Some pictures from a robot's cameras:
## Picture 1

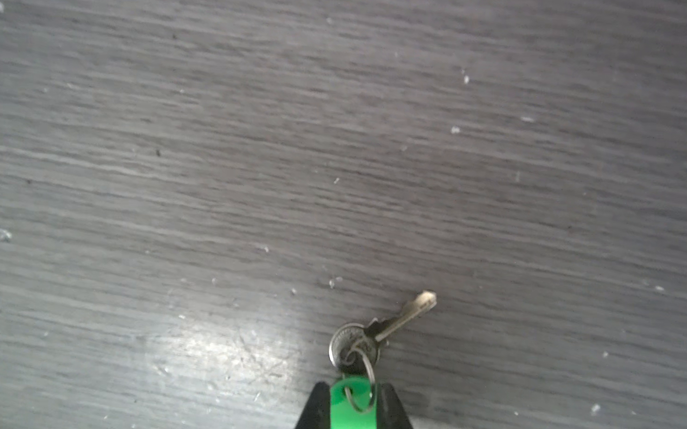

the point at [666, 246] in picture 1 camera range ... 9 cm.
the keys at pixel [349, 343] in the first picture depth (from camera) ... 10 cm.
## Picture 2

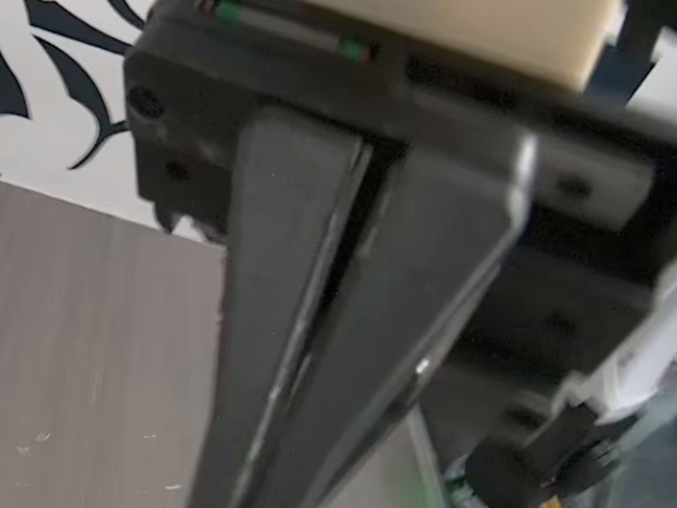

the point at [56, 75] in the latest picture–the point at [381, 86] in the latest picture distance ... 64 cm.
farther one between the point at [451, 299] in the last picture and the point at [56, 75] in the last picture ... The point at [56, 75] in the last picture.
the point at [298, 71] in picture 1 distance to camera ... 10 cm.
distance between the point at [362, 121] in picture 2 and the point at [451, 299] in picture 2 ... 3 cm.
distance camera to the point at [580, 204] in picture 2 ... 13 cm.
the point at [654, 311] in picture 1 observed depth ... 9 cm.
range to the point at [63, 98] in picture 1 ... 11 cm.
